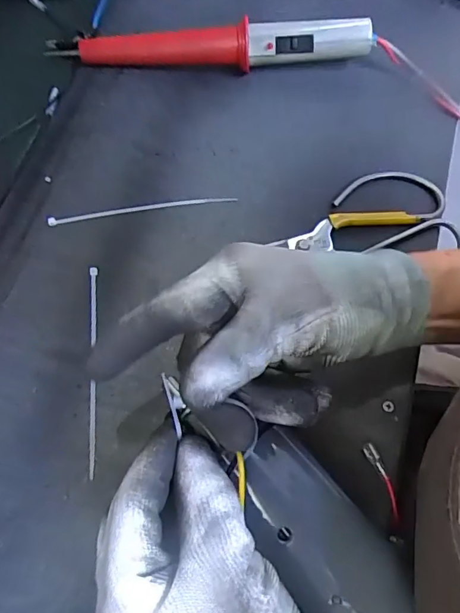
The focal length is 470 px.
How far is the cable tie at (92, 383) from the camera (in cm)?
33.1
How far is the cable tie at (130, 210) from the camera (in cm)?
37.8
